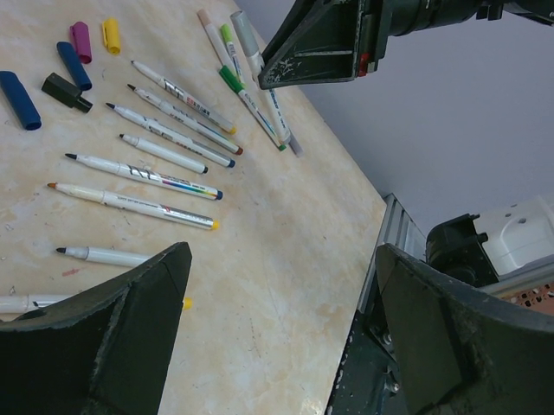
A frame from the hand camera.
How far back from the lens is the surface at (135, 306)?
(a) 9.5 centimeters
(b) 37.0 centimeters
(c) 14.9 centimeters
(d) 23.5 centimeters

(a)

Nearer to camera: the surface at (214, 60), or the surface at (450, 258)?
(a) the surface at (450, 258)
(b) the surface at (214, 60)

(a)

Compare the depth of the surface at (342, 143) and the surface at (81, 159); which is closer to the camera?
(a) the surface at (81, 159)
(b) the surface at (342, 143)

(a)

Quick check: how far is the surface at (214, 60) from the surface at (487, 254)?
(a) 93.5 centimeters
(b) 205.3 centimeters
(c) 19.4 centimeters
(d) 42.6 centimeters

(d)

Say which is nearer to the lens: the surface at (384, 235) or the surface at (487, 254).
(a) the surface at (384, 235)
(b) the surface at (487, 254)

(b)

